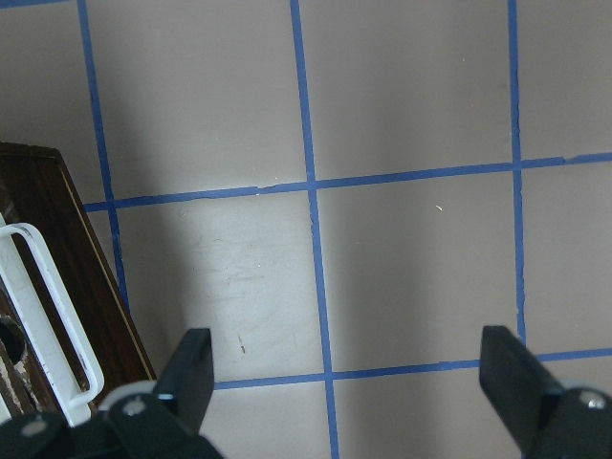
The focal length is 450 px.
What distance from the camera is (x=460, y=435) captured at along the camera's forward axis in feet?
1.896

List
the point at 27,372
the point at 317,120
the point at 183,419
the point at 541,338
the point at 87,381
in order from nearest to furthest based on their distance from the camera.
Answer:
the point at 183,419
the point at 27,372
the point at 87,381
the point at 317,120
the point at 541,338

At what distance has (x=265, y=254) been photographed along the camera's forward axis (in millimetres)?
543

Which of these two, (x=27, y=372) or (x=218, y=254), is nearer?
(x=27, y=372)

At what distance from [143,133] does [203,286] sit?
0.194 m

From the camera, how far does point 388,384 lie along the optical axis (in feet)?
1.865

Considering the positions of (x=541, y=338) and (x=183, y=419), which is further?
(x=541, y=338)

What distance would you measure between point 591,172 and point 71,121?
61.1 centimetres

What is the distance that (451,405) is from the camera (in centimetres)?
57.2

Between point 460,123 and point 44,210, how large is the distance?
462mm

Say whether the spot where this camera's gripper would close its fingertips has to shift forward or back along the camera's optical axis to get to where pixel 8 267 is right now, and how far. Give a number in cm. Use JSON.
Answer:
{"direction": "forward", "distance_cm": 20.9}

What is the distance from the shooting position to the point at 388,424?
1.891 feet

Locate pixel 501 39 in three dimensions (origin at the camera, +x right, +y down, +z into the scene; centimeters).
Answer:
(21.3, -21.3, 50.6)

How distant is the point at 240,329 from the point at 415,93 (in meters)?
0.353

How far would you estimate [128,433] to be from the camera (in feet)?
0.295

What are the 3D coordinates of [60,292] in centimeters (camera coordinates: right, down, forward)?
(-21.4, 5.4, 37.7)

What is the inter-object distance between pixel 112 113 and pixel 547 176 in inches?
20.24

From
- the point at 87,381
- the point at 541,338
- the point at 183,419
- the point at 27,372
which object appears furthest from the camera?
the point at 541,338

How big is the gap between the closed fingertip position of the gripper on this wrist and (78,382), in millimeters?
359

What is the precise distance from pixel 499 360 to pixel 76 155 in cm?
52.9

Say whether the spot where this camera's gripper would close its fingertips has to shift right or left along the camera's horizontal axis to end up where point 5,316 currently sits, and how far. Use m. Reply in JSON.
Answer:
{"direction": "left", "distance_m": 0.258}

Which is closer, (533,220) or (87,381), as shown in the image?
(87,381)

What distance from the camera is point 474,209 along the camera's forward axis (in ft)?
1.754

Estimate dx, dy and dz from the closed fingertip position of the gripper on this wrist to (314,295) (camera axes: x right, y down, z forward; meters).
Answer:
(-0.011, 0.044, 0.391)

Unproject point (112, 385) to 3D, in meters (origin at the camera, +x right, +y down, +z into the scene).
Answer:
(-0.209, 0.164, 0.463)

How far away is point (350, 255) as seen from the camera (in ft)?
1.783

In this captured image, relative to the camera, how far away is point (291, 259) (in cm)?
54.4
